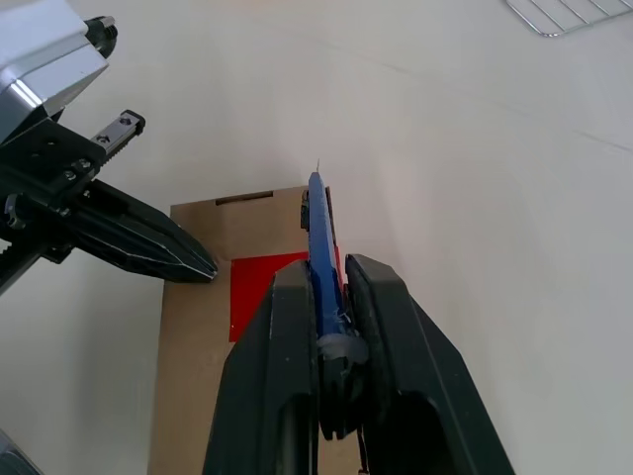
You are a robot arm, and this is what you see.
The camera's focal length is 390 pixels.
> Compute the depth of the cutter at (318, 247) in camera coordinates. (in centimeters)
9.6 cm.
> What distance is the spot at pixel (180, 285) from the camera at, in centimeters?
18.6 cm.
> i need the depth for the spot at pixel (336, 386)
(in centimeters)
6.4 cm.
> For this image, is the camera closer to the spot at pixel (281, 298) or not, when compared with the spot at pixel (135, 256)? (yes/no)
Yes.
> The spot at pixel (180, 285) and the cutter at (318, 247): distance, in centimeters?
11.2 cm.
